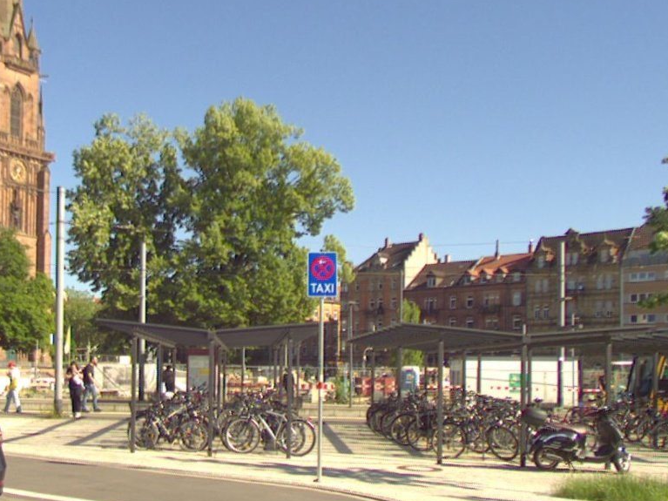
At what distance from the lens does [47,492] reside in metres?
10.6

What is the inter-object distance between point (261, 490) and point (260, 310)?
46886mm

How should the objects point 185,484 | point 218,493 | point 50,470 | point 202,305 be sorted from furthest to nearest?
point 202,305 > point 50,470 > point 185,484 > point 218,493

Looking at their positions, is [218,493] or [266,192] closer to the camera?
[218,493]

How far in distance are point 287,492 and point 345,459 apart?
5.99m

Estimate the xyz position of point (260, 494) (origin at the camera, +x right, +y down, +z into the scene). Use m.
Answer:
(-0.93, 3.04, 11.00)

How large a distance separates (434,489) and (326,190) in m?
50.0

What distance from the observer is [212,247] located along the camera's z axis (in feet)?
199

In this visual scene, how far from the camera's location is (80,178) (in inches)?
2376

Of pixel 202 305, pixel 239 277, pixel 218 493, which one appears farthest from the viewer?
pixel 239 277

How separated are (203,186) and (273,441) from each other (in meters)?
50.1

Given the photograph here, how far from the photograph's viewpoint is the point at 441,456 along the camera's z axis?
16.8 metres

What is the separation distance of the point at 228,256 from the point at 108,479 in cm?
4965

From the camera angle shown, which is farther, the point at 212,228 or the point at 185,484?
the point at 212,228

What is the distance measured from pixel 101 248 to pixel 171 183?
10.1 meters

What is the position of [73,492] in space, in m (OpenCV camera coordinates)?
(-3.37, 3.06, 10.75)

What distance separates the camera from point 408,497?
1098cm

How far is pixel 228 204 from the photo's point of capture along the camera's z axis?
61.2m

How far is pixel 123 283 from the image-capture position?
201 feet

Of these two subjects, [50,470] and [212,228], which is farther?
[212,228]

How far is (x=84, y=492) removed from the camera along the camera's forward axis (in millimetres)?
10764

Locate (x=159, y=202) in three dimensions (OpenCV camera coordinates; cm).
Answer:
(-1327, -365, 6583)

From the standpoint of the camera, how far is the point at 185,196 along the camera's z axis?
60.0 metres
